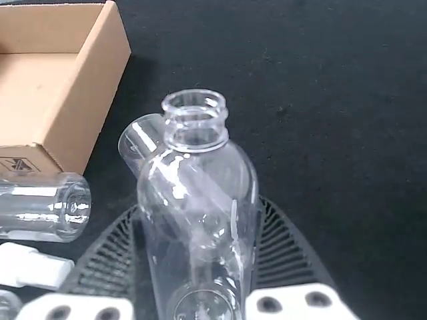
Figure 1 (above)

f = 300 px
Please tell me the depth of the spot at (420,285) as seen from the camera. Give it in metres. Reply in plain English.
Measured from the camera, the spot at (420,285) is 0.157 m away.
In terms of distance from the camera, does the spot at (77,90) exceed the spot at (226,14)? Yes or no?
No.
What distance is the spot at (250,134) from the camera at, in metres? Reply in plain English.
The distance between the lens and the spot at (250,134) is 0.216 m.
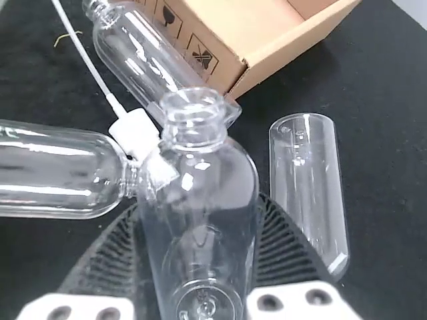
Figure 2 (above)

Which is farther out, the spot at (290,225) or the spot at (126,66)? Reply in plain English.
Comparing the spot at (126,66) and the spot at (290,225), the more distant object is the spot at (126,66).
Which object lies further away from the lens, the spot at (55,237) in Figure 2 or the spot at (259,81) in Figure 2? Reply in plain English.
Of the spot at (55,237) in Figure 2 and the spot at (259,81) in Figure 2, the camera is farther from the spot at (259,81) in Figure 2.
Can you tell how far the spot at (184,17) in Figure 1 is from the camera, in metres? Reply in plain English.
The distance from the camera to the spot at (184,17) in Figure 1 is 0.293 m.
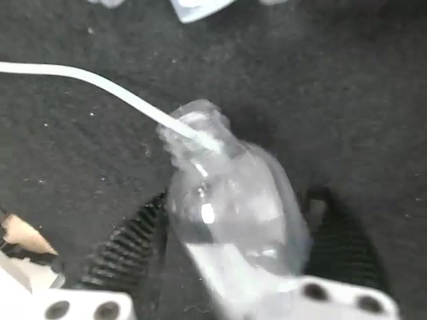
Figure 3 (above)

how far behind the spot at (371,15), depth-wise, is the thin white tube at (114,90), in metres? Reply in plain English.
The extra depth of the thin white tube at (114,90) over the spot at (371,15) is 0.030 m.
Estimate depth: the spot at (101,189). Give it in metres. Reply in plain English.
By my estimate, the spot at (101,189) is 0.138 m from the camera.
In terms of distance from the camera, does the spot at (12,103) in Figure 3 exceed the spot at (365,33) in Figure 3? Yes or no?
Yes.
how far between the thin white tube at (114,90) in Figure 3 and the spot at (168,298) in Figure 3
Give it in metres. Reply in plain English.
Straight-line distance, the thin white tube at (114,90) in Figure 3 to the spot at (168,298) in Figure 3: 0.126 m.
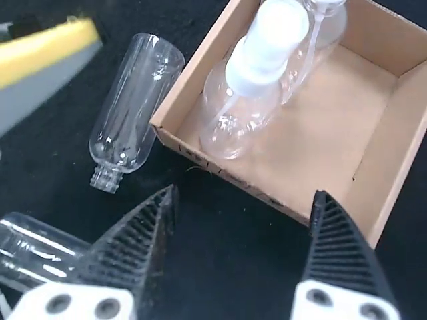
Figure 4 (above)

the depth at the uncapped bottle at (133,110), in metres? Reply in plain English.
The range from the camera to the uncapped bottle at (133,110) is 0.212 m.
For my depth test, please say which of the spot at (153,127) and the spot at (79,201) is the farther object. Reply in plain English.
Looking at the spot at (153,127) and the spot at (79,201), the one further back is the spot at (79,201).
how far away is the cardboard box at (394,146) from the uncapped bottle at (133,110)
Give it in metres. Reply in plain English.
The straight-line distance between the uncapped bottle at (133,110) and the cardboard box at (394,146) is 0.181 m.
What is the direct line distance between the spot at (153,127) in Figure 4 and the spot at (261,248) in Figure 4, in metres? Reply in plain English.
The distance from the spot at (153,127) in Figure 4 to the spot at (261,248) in Figure 4 is 0.120 m.
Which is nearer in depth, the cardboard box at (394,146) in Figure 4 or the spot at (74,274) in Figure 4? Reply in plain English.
Of the cardboard box at (394,146) in Figure 4 and the spot at (74,274) in Figure 4, the shallower in depth is the spot at (74,274) in Figure 4.
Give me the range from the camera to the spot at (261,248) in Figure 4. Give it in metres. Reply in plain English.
By my estimate, the spot at (261,248) in Figure 4 is 0.227 m from the camera.
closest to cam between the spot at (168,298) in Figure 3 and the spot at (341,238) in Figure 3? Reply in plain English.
Between the spot at (168,298) in Figure 3 and the spot at (341,238) in Figure 3, the one that comes first in depth is the spot at (341,238) in Figure 3.
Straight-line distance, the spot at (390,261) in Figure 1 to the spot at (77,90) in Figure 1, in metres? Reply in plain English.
The vector from the spot at (390,261) in Figure 1 to the spot at (77,90) in Figure 1 has a length of 0.210 m.
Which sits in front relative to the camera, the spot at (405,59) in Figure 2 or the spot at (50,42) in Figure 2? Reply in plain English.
Weighing the spot at (405,59) in Figure 2 against the spot at (50,42) in Figure 2 for camera distance, the nearer is the spot at (50,42) in Figure 2.
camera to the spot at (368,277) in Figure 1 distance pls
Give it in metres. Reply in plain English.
By my estimate, the spot at (368,277) in Figure 1 is 0.162 m from the camera.
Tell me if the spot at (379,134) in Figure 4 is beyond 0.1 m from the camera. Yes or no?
Yes.
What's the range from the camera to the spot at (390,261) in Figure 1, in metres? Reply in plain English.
Seen from the camera, the spot at (390,261) in Figure 1 lies at a depth of 0.164 m.
